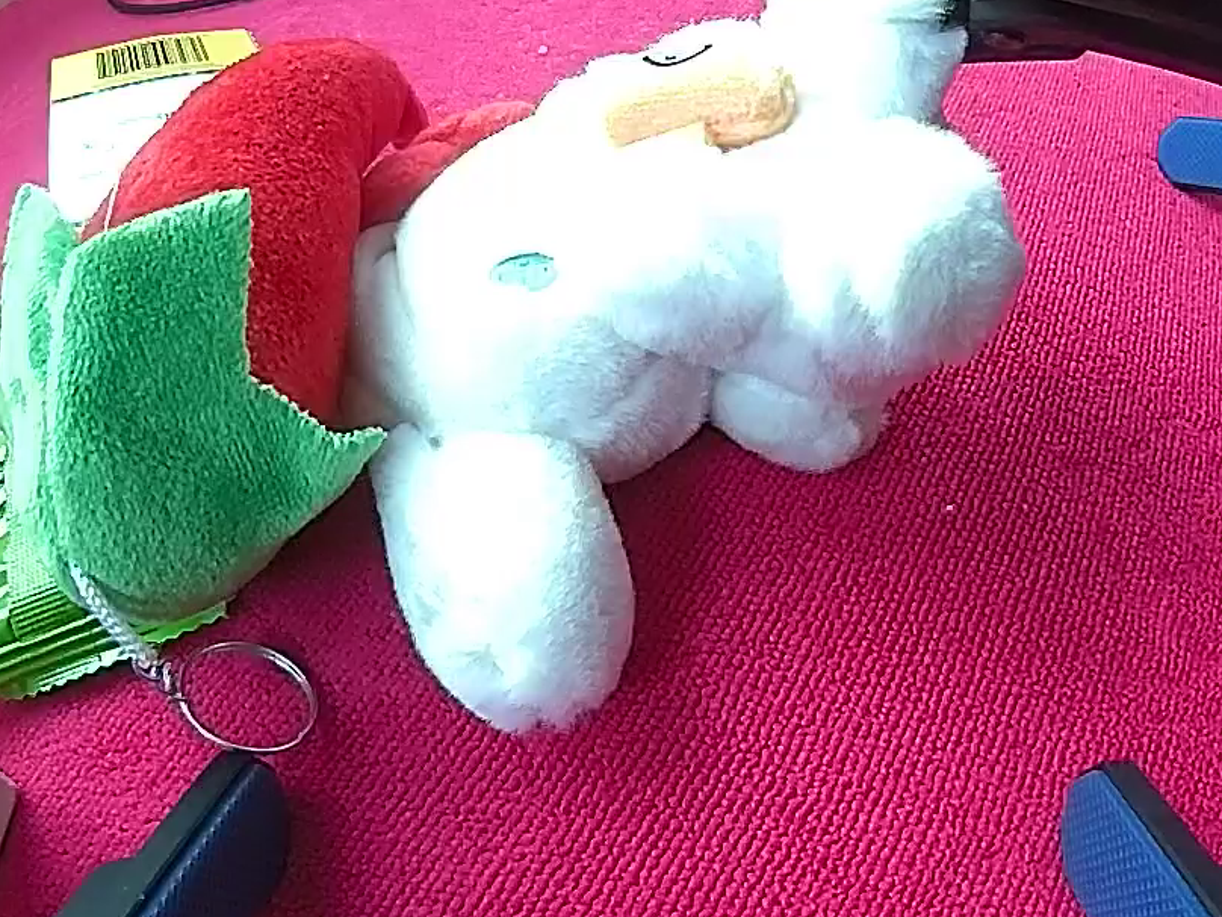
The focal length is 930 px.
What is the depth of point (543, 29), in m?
0.235
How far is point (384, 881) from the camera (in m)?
0.105
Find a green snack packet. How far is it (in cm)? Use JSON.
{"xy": [9, 625], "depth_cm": 11.2}
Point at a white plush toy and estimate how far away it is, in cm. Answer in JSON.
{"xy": [741, 229], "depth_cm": 9.7}
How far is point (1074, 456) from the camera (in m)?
0.143
